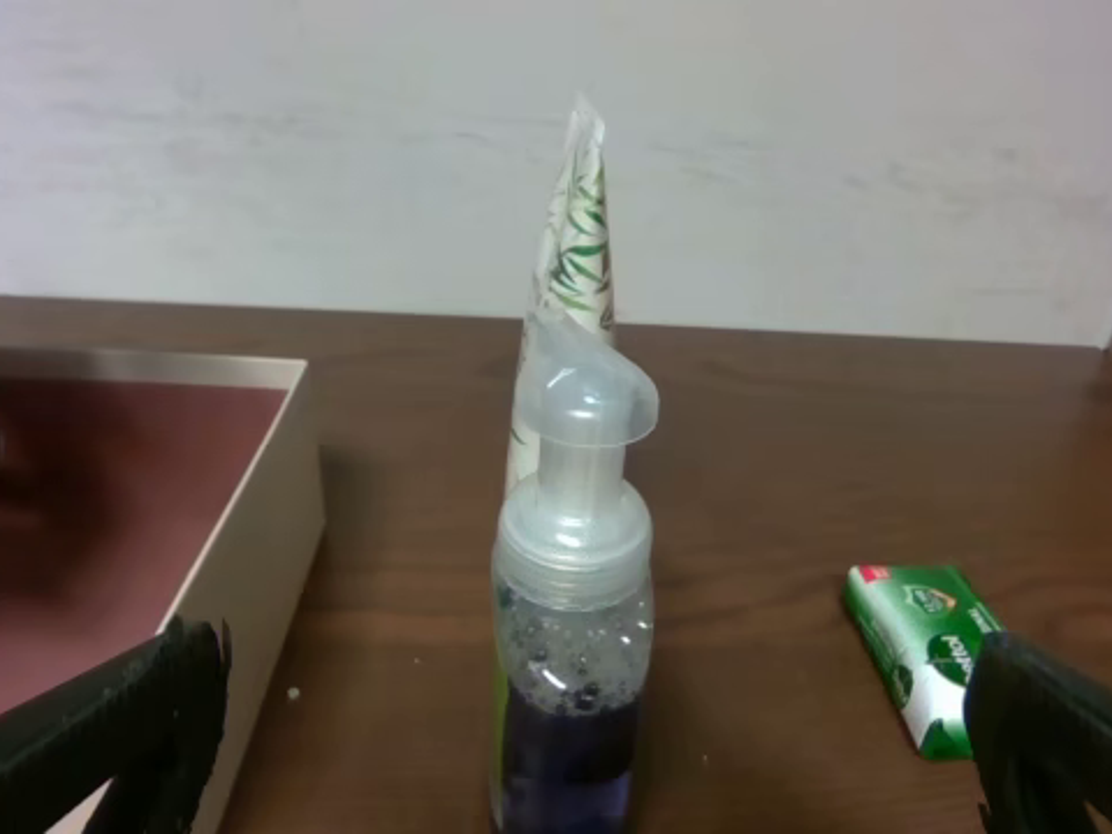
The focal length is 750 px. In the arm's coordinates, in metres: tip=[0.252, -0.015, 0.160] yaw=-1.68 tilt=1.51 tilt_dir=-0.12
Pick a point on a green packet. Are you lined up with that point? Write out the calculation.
Green packet: pixel (920, 615)
Going straight down, the gripper lands: below the picture
Gap right in the picture ≈ 0.145 m
Gap up in the picture ≈ 0.173 m
Picture right, in the arm's axes = (cos(yaw), sin(yaw)) = (cos(-1.68), sin(-1.68)) = (-0.109, -0.994)
Picture up, in the arm's axes = (-sin(yaw), cos(yaw)) = (0.994, -0.109)
Move = gap right * picture right + gap up * picture up = 0.145 * (-0.109, -0.994) + 0.173 * (0.994, -0.109) = (0.156, -0.163) m
Target = tip + move = (0.252, -0.015) + (0.156, -0.163) = (0.408, -0.178) m
Distance to move = sqrt(0.156^2 + (-0.163)^2) = 0.226 m
Lined up (within 0.02 m)? 0.226 >= 0.02, so no
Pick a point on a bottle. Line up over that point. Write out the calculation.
Bottle: pixel (571, 554)
Going straight down, the gripper lands: below the picture
Gap right in the picture ≈ -0.004 m
Gap up in the picture ≈ 0.079 m
Picture right, in the arm's axes = (cos(yaw), sin(yaw)) = (cos(-1.68), sin(-1.68)) = (-0.109, -0.994)
Picture up, in the arm's axes = (-sin(yaw), cos(yaw)) = (0.994, -0.109)
Move = gap right * picture right + gap up * picture up = -0.004 * (-0.109, -0.994) + 0.079 * (0.994, -0.109) = (0.079, -0.005) m
Target = tip + move = (0.252, -0.015) + (0.079, -0.005) = (0.331, -0.020) m
Distance to move = sqrt(0.079^2 + (-0.005)^2) = 0.079 m
Already lined up (within 0.02 m)? 0.079 >= 0.02, so no
